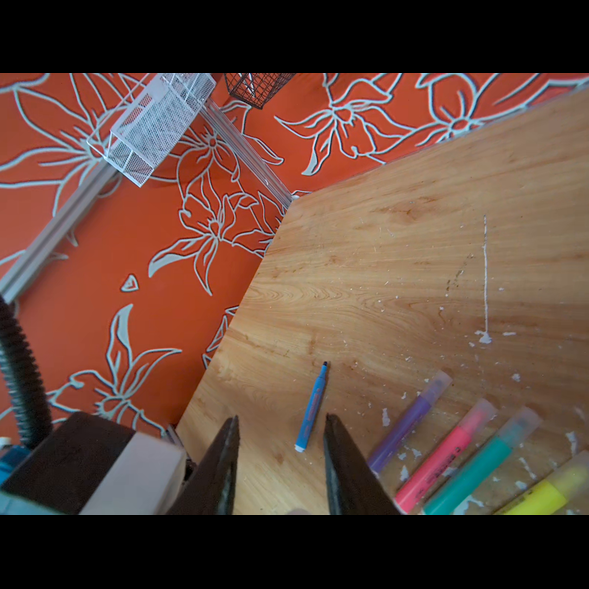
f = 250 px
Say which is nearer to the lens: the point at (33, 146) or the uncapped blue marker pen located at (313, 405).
The uncapped blue marker pen located at (313, 405)
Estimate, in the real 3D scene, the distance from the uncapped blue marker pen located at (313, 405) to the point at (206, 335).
~16.9 in
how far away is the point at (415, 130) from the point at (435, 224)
~9.7 in
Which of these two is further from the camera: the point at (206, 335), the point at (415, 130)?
The point at (206, 335)
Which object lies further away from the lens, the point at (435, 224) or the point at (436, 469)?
The point at (435, 224)
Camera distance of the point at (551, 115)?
~14.3 in
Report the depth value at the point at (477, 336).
~11.5 in
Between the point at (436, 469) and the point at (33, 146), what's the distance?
~31.6 in
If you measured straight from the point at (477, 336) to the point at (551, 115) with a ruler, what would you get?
~13.0 in
